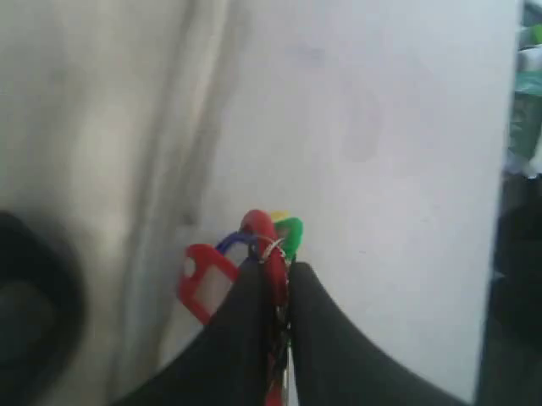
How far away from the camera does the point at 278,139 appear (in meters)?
0.267

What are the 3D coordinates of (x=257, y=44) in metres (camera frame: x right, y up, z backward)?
(-0.008, 0.088, -0.261)

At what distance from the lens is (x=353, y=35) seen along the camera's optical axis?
0.288 meters

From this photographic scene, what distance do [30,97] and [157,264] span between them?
10.9cm

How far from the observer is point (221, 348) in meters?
0.076

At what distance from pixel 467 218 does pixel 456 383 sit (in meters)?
0.128

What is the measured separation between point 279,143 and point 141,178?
0.088 metres

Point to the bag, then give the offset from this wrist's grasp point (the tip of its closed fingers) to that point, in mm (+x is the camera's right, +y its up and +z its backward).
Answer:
(92,127), offset (-96, 65, -105)

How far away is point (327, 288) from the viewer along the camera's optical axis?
281 mm

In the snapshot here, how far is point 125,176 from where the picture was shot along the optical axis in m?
0.232

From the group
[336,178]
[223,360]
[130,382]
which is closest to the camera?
[223,360]

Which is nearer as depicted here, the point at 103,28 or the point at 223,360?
the point at 223,360

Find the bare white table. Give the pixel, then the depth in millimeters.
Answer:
[381, 151], 297 millimeters

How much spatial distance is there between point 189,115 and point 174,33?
47 millimetres

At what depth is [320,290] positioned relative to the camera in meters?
0.099

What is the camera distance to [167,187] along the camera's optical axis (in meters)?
0.241

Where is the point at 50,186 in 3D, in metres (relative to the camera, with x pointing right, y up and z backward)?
(-0.113, -0.001, -0.217)

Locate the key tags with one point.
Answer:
(206, 285)

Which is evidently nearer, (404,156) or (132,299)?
(132,299)

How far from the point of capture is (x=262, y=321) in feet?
0.338
